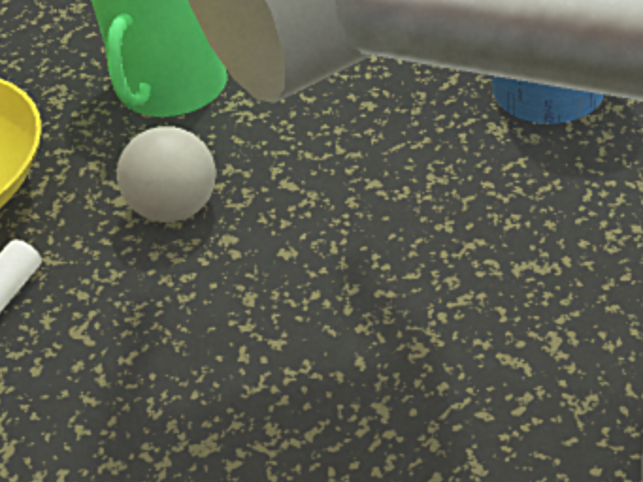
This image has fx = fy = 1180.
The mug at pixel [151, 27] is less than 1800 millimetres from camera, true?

Yep

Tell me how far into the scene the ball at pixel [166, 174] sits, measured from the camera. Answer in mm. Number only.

817

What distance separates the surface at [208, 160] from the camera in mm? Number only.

836

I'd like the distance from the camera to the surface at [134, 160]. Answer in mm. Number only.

822

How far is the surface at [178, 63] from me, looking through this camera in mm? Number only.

917

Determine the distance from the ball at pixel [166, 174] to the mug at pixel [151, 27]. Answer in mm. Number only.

136

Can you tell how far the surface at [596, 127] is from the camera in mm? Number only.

883

